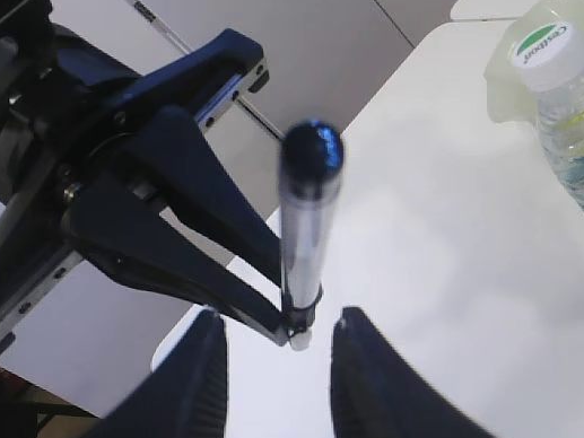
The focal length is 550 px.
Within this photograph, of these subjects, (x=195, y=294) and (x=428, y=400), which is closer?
(x=428, y=400)

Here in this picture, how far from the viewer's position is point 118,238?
7.13 inches

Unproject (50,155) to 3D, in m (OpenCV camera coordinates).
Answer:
(-0.085, -0.022, 0.193)

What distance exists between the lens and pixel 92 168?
0.199m

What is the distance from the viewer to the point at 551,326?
380 mm

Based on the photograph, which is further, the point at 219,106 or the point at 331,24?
the point at 331,24

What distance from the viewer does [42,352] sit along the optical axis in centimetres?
127.6

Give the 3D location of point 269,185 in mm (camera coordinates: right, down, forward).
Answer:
(-55, -81, 1341)

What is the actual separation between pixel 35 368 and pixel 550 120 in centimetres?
128.7

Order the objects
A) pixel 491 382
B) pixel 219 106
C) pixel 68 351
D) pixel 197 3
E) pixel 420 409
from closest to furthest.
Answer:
pixel 420 409 < pixel 219 106 < pixel 491 382 < pixel 197 3 < pixel 68 351

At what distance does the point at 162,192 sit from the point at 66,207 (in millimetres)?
34

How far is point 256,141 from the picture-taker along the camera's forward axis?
128.8 cm

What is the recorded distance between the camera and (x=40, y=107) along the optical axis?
0.194 m

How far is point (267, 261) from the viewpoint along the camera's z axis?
7.52 inches

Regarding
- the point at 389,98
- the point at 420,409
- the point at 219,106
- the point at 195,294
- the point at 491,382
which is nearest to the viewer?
the point at 420,409

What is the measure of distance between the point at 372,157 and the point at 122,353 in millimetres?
930

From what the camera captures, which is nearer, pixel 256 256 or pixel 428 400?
pixel 428 400

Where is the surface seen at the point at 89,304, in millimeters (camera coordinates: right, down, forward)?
(-466, 196, 1278)

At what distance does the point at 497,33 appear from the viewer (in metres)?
0.645

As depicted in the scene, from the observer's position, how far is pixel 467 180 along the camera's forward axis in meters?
0.527

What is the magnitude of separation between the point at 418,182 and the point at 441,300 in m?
0.158

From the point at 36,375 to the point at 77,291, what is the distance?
22.4 cm

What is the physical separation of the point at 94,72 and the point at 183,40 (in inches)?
40.25
